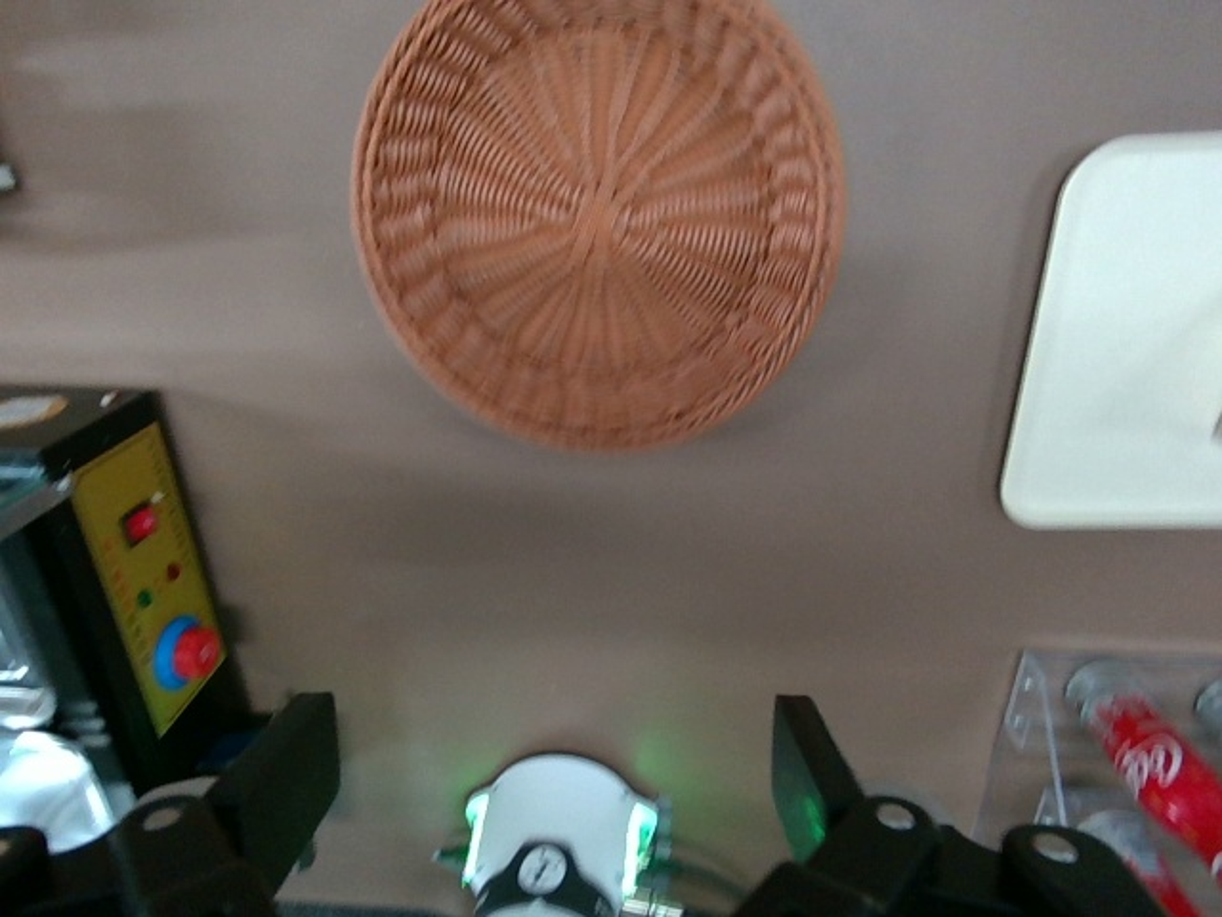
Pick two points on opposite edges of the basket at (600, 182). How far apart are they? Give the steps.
Actual size ≈ 28.9 cm
Edge pixels: (356, 225), (841, 225)
Size in pixels = 841 - 356 = 485 px
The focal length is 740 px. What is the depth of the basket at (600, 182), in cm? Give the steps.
Distance from the camera = focal length * actual size / size in pixels = 740 * 28.9 / 485 = 44.1 cm
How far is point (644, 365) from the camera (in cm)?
51.9
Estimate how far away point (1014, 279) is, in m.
0.488
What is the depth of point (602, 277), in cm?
49.9
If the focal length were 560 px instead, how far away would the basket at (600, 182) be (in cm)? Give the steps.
Distance from the camera = focal length * actual size / size in pixels = 560 * 28.9 / 485 = 33.4 cm
